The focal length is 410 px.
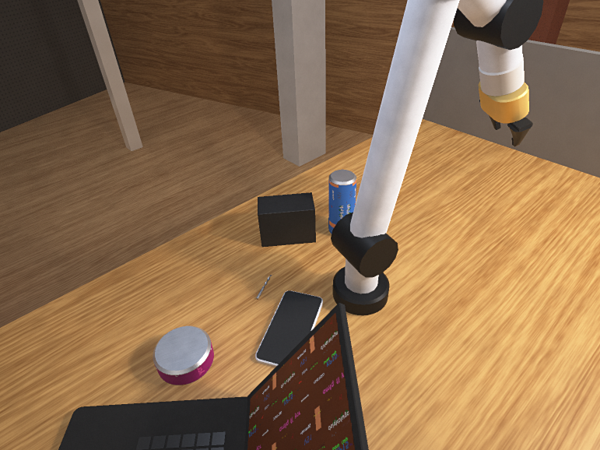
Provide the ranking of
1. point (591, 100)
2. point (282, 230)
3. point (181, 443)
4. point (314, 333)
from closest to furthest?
point (314, 333), point (181, 443), point (282, 230), point (591, 100)

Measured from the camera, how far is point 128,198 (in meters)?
2.69

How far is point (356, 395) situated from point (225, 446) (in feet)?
0.79

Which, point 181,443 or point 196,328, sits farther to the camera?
point 196,328

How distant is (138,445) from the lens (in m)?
0.53

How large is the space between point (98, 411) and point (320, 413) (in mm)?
340

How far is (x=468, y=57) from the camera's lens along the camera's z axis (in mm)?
1085

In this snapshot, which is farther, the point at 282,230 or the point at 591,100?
the point at 591,100

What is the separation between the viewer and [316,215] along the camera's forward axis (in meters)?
0.91

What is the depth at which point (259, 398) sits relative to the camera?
0.54 m

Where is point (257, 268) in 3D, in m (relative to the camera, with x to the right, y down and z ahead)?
(-0.081, 0.084, 0.786)

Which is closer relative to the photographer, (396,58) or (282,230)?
(396,58)

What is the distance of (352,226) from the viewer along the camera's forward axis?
62.4cm

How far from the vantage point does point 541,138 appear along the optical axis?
1.04 m

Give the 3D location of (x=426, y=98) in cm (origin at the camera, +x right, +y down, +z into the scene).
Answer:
(15.7, -15.7, 51.0)

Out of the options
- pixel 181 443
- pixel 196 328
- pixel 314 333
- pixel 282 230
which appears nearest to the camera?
pixel 314 333

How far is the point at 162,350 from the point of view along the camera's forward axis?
60.9 centimetres

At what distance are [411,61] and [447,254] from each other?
42.9 cm

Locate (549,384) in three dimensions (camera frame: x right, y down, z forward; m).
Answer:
(0.350, 0.224, 0.580)

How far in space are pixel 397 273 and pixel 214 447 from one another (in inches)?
16.50

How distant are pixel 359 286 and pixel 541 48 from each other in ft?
2.43

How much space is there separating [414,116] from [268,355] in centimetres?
40.0

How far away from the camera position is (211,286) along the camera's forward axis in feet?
2.47
